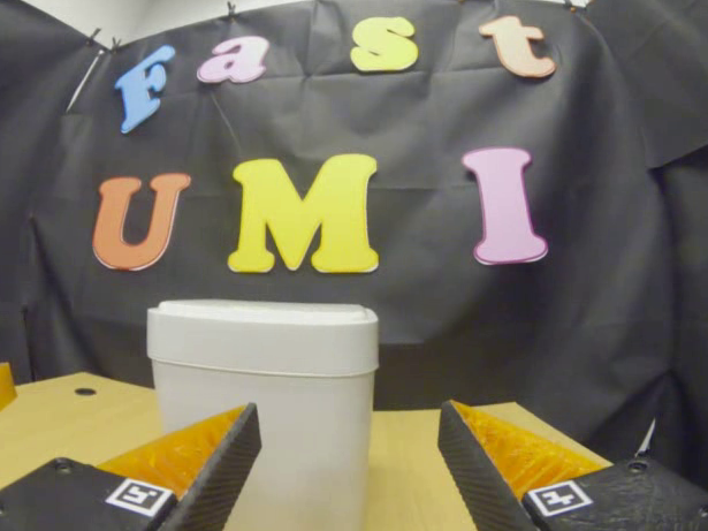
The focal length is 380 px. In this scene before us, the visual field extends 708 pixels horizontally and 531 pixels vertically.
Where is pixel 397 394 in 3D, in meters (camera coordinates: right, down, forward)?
(0.098, 0.330, 0.780)

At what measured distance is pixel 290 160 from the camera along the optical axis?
0.862m

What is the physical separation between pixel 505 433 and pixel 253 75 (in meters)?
1.137

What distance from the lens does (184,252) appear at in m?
0.861

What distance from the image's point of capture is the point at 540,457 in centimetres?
9.5

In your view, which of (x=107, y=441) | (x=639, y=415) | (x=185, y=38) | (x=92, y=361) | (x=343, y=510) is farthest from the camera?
(x=185, y=38)

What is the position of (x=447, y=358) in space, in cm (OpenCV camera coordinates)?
(20.4, 23.3, 76.8)

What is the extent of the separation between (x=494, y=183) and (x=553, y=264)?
0.803 feet

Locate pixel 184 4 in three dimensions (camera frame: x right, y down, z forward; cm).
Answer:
(-94.5, -162.4, 135.9)

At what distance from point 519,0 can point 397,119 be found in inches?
28.77

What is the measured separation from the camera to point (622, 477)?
0.062m

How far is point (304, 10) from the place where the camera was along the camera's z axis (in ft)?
3.174

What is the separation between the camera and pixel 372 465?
519mm

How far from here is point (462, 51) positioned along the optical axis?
0.852 m

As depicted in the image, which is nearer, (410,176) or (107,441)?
(107,441)

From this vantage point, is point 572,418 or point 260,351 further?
point 572,418

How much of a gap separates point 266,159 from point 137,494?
90.0 centimetres

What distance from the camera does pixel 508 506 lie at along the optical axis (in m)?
0.071

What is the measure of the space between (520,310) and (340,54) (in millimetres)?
920

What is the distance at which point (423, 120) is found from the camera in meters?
0.844

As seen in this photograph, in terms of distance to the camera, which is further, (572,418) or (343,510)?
(572,418)

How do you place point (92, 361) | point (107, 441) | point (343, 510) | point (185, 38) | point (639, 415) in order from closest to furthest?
point (343, 510)
point (107, 441)
point (639, 415)
point (92, 361)
point (185, 38)

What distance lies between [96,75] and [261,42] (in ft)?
2.500
